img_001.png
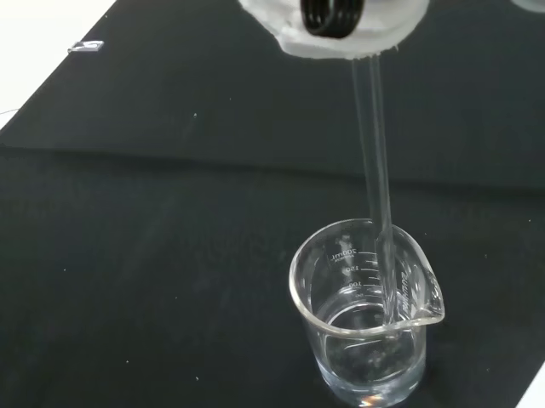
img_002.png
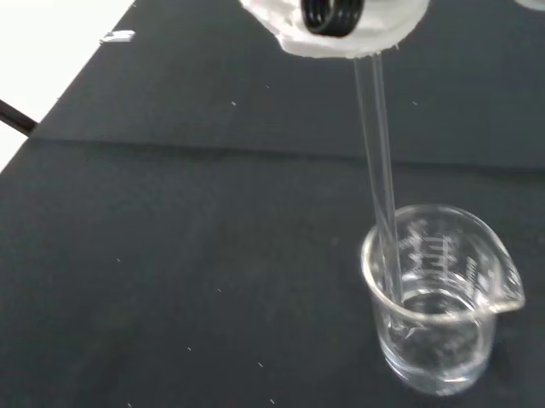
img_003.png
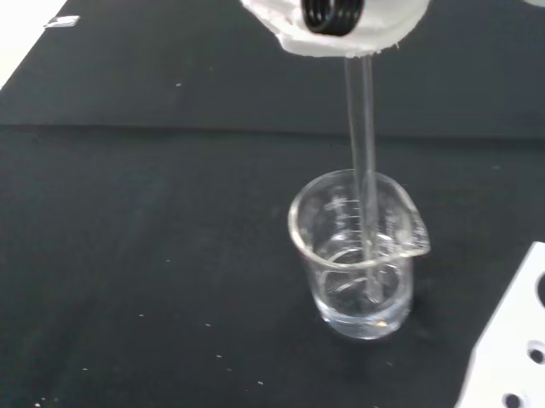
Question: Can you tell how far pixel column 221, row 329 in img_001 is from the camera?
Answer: Pixel column 221, row 329 in img_001 sits about 36 cm away.

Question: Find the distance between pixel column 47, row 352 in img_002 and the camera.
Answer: Roughly 39 cm.

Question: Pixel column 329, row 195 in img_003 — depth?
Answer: That's 32 cm.

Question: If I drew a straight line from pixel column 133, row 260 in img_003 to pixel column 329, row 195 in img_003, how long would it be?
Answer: My estimate is 19 cm.

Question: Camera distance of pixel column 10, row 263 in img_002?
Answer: About 45 cm.

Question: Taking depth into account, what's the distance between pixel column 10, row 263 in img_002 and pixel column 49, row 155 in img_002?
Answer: It's about 13 cm.

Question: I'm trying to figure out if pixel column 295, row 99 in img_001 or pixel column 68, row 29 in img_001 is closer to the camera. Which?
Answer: Pixel column 295, row 99 in img_001, I think.

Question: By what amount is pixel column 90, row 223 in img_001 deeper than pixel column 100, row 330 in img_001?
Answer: 7 cm behind.

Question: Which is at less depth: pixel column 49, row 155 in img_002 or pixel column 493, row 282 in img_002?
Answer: Going with pixel column 493, row 282 in img_002.

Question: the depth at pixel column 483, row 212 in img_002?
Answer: Around 38 cm.

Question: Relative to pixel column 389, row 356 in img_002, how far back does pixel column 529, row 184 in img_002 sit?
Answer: Something like 8 cm.

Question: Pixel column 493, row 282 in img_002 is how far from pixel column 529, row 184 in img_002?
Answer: That's roughly 16 cm.

